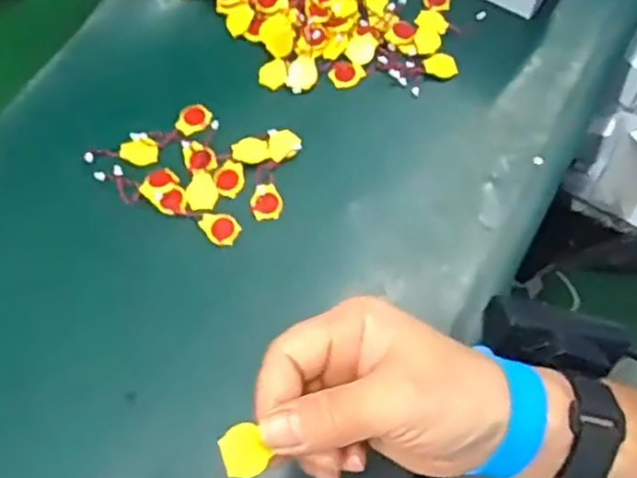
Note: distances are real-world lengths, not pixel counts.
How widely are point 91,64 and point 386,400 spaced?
345 mm

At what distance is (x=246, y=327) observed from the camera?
454 mm

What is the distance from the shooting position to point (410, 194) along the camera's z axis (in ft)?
1.606

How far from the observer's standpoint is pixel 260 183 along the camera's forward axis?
477 mm

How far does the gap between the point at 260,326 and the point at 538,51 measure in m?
0.289

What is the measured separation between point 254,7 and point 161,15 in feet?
0.230

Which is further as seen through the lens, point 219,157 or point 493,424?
point 219,157

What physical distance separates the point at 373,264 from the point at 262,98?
144 millimetres

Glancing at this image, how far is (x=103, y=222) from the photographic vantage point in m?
0.463

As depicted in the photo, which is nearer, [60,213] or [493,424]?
[493,424]

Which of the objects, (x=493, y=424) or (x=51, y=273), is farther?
(x=51, y=273)

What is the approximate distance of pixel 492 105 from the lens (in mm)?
509

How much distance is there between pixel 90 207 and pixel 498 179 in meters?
0.272

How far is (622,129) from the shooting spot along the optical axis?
0.652 metres

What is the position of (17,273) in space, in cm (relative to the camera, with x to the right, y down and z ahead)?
(-18.5, 2.0, 44.9)

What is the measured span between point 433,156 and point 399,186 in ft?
0.109

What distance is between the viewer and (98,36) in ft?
1.710

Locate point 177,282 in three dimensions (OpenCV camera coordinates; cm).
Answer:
(-8.9, 2.7, 45.8)

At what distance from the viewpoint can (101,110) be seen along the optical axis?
0.496 m

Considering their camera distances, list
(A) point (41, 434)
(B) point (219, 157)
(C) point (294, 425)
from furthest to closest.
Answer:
(B) point (219, 157) → (A) point (41, 434) → (C) point (294, 425)

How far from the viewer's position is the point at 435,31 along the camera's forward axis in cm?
53.2

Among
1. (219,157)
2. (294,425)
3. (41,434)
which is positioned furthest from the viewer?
(219,157)

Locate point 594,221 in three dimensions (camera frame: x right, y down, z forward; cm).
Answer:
(25.4, -1.6, 65.3)
